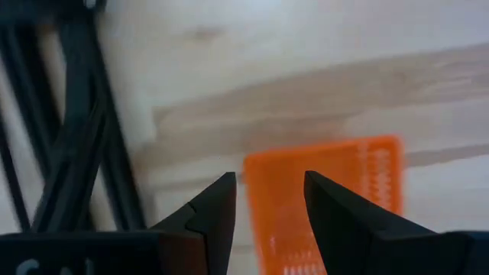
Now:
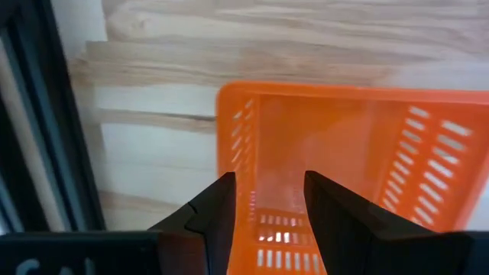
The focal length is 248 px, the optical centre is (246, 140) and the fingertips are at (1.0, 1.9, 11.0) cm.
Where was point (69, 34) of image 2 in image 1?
[131, 140]
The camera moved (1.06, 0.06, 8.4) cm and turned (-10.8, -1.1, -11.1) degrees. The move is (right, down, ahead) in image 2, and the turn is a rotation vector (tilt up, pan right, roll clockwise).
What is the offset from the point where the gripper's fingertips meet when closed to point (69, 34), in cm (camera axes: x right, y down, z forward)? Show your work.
Same point in image 1: (131, 140)
Lens distortion: small
With the camera's turn undone = (131, 140) rotated by (10.8, 1.1, 11.1) degrees = (141, 71)
Shift in x = 141 − 69 = 72 px
Pixels from centre = 141 − 246 = -105 px
Depth = (focal length × move right − pixels from centre × move ahead) ÷ shift = (248 × 1.06 − (-105) × 8.4) ÷ 72 = (262.88 − (-882)) ÷ 72 = 1144.88 ÷ 72 = 15.9 cm
Right of the camera ≈ -11.6 cm
Down from the camera ≈ -6.8 cm
Offset = (right, down, depth) − fingertips = (-11.6, -6.8, 15.9) − (1.0, 1.9, 11.0) = (-12.6, -8.7, 4.9) cm
Would the fingertips close on that exact spot? no
